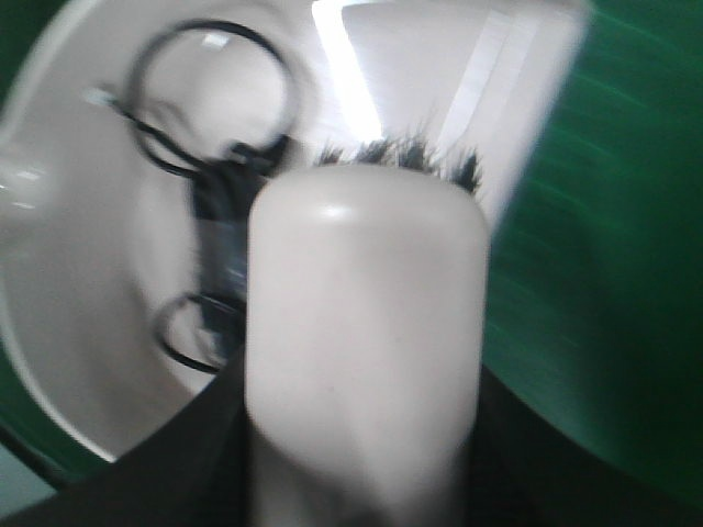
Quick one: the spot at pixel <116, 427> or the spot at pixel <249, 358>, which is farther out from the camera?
The spot at pixel <116, 427>

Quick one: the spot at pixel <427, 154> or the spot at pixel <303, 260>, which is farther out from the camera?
The spot at pixel <427, 154>

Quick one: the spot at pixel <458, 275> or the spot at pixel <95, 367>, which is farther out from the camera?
The spot at pixel <95, 367>

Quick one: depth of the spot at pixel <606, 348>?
Roughly 8.7 in

